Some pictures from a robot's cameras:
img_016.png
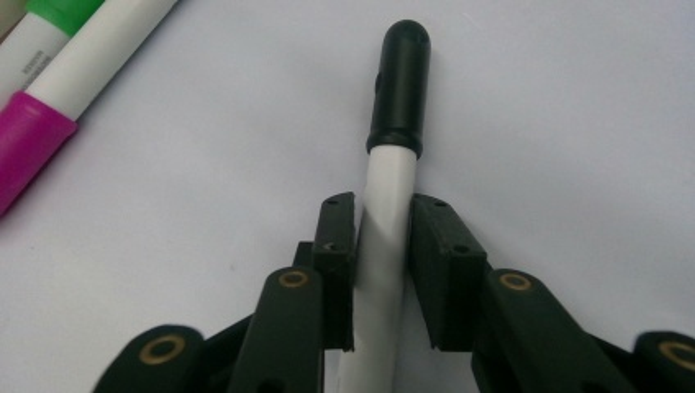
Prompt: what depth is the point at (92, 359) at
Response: 10.4 centimeters

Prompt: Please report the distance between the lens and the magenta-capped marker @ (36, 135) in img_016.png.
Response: 11.0 centimeters

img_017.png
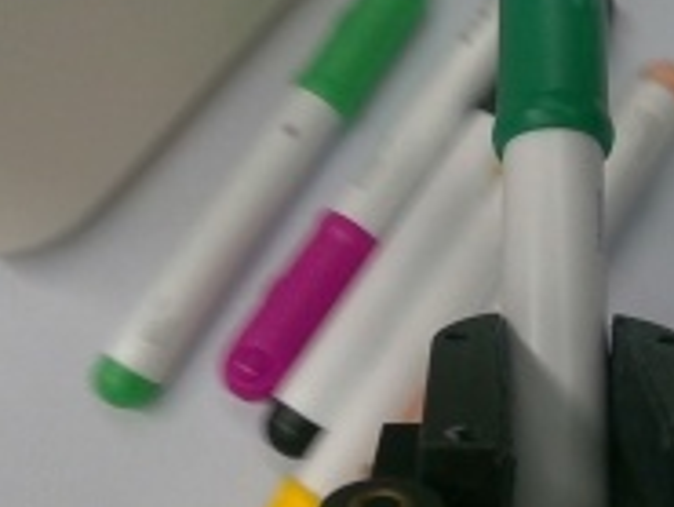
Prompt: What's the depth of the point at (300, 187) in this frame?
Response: 21.3 centimeters

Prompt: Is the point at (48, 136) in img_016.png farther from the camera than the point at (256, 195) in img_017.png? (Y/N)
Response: N

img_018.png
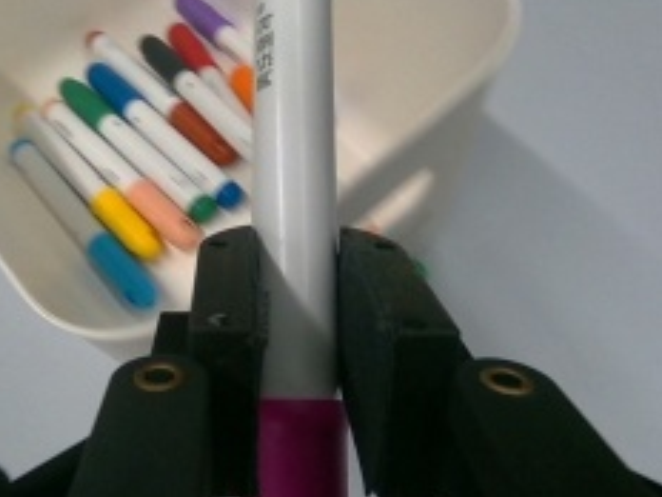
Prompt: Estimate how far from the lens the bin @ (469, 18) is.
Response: 22.4 centimeters

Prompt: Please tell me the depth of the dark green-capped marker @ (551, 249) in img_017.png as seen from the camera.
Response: 9.7 centimeters

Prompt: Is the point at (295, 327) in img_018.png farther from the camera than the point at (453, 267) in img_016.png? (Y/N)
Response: Y

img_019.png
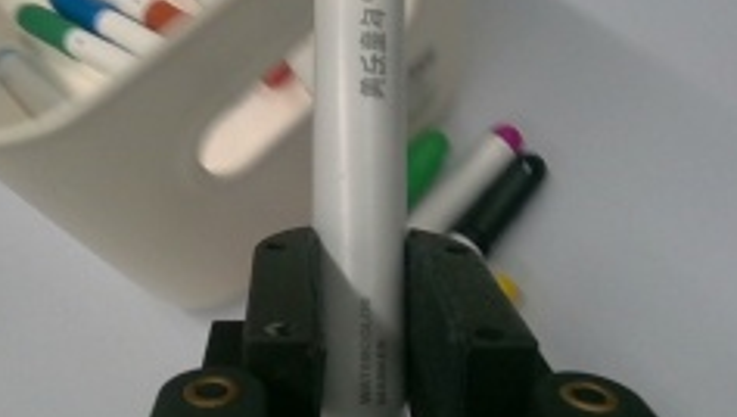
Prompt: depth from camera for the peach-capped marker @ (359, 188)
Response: 9.7 centimeters

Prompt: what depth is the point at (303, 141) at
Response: 21.9 centimeters

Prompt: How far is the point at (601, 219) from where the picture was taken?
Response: 27.5 centimeters

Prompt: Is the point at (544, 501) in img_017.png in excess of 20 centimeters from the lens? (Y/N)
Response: N

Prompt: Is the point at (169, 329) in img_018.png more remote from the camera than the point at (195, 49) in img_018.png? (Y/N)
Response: N

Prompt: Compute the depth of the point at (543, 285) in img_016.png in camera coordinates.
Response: 6.4 centimeters

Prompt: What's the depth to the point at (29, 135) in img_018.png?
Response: 33.3 centimeters

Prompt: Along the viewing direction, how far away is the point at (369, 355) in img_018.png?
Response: 8.3 centimeters

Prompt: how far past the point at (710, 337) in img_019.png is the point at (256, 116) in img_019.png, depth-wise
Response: 5.8 centimeters

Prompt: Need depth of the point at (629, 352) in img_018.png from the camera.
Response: 30.5 centimeters

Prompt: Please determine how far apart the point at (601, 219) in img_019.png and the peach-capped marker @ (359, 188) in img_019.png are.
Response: 20.0 centimeters

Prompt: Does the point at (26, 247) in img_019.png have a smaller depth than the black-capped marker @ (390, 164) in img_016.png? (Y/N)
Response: N

